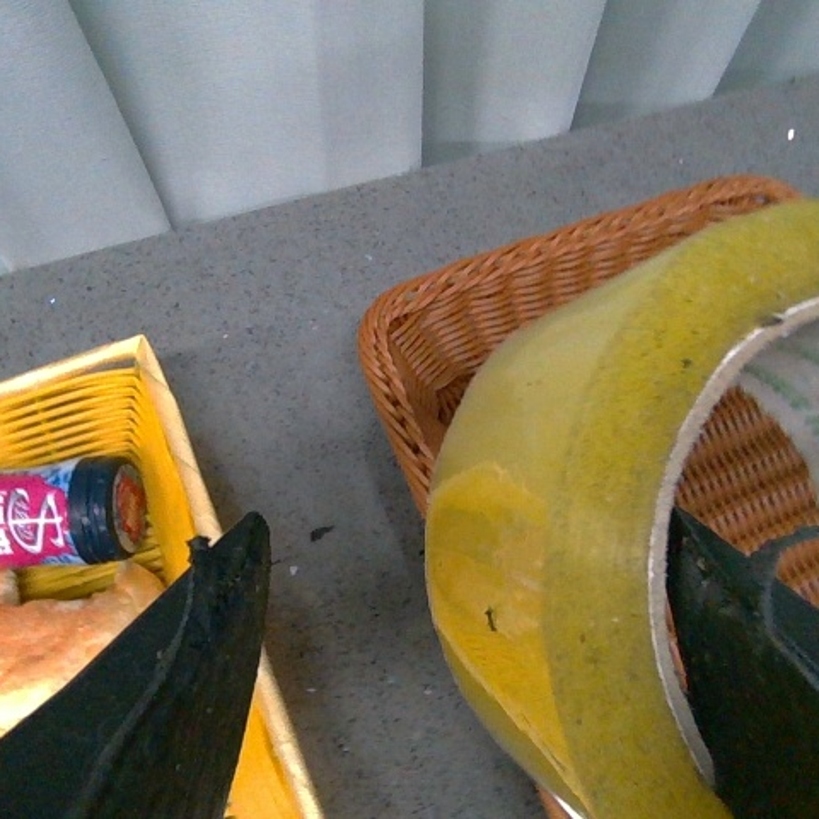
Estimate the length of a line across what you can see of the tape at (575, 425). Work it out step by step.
Real size ≈ 8.3 cm
Edge pixels: (525, 767), (767, 208)
Apparent size = sqrt((767 - 525)^2 + (767 - 208)^2) = 609 px
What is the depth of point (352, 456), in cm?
35.3
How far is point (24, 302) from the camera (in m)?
0.39
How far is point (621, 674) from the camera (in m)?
0.08
